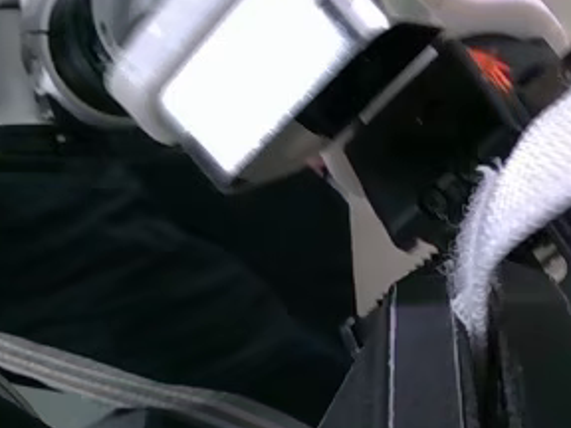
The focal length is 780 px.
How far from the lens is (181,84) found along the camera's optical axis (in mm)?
121

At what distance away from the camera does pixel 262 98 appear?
11.4 centimetres

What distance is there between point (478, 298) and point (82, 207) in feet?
2.12

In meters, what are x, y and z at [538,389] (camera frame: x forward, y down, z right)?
(0.065, 0.016, 0.022)

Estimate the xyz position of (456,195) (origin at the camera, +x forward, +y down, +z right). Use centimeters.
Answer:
(15.2, -0.4, 3.4)

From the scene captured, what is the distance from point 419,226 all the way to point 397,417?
9.5 centimetres

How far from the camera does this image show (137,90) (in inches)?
4.93

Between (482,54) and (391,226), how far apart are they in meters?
0.04

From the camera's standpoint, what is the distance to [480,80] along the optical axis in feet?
0.49

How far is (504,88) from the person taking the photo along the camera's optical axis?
15.5cm

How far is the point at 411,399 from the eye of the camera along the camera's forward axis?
0.07m

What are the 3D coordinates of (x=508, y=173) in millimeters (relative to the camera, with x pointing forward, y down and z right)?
(83, -5, 25)

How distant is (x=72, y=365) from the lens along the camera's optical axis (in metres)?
0.69

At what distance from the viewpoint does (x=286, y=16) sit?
4.42 inches

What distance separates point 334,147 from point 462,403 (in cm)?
11.1

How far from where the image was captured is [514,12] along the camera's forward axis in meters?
0.18
